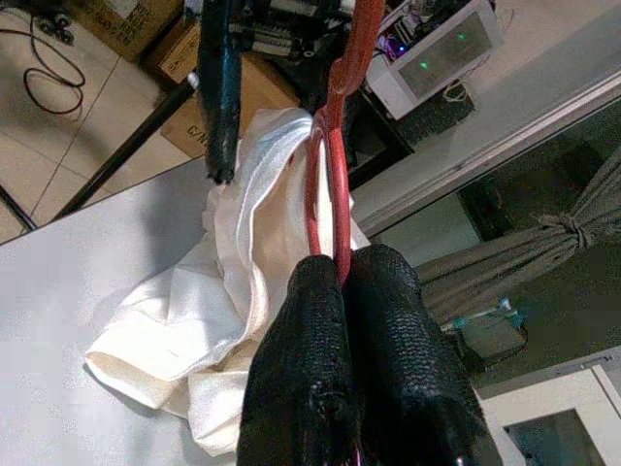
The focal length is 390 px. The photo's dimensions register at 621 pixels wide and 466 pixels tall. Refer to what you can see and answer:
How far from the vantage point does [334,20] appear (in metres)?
0.187

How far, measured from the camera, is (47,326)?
187 millimetres

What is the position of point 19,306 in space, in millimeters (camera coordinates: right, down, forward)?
(-137, 37, 184)

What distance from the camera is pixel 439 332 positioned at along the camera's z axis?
65mm

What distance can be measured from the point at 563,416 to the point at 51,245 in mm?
955

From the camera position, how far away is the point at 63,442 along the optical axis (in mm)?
169

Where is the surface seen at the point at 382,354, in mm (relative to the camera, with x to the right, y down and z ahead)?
(11, 20, 61)

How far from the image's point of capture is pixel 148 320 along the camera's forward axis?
223 millimetres

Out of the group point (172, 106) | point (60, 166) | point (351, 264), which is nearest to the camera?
point (351, 264)

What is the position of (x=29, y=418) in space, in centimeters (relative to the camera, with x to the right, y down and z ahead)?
(-11.8, 8.0, 16.4)

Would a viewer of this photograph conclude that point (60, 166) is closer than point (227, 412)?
No

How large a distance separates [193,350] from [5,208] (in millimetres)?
933

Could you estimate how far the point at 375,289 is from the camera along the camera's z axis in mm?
74

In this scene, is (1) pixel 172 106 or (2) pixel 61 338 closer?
(2) pixel 61 338

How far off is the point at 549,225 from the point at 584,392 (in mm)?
549

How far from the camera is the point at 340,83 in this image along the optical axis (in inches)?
3.27

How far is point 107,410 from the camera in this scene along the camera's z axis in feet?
0.616

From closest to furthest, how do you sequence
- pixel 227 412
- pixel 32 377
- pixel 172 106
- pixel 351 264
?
pixel 351 264
pixel 32 377
pixel 227 412
pixel 172 106

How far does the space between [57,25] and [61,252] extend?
4.174 feet

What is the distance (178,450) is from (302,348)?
189mm

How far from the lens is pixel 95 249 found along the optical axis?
0.768 feet

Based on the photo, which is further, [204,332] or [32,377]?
[204,332]

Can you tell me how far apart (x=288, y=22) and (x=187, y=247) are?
175 millimetres
